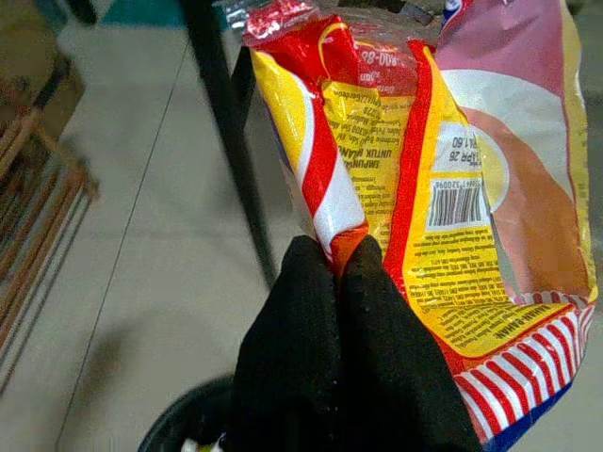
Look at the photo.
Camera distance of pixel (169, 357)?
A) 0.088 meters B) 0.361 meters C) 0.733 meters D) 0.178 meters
C
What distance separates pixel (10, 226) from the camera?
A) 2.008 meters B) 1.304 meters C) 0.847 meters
C
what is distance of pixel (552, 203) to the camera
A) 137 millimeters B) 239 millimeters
A
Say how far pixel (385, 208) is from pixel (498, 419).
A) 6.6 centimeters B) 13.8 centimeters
A
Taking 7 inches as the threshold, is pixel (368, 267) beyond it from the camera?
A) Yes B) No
B
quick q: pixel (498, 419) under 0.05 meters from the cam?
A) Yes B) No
B
